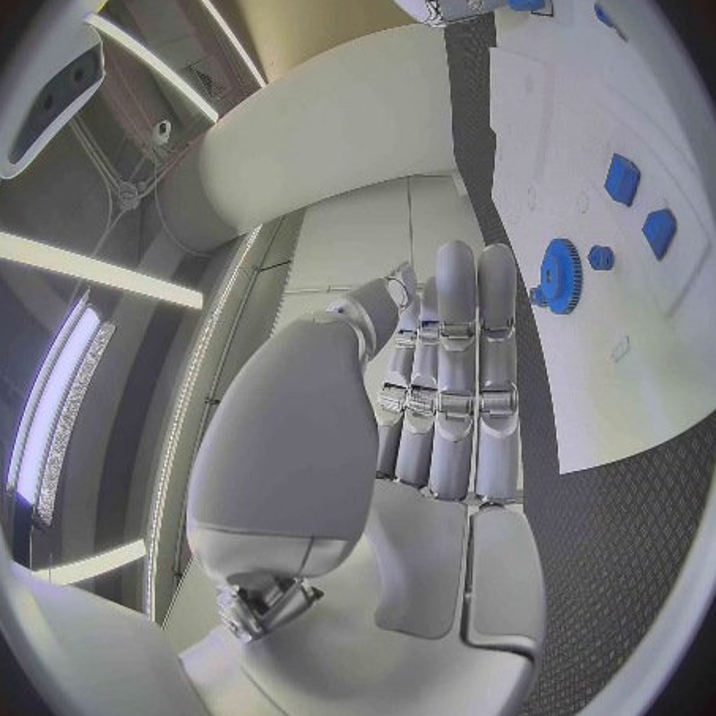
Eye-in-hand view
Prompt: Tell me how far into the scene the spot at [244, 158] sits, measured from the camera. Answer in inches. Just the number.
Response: 39.7

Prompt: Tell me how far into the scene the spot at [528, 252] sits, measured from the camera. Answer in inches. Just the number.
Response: 8.9

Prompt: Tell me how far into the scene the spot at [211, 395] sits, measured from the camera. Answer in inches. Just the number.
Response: 62.7

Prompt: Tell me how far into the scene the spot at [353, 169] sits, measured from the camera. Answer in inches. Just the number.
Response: 43.1

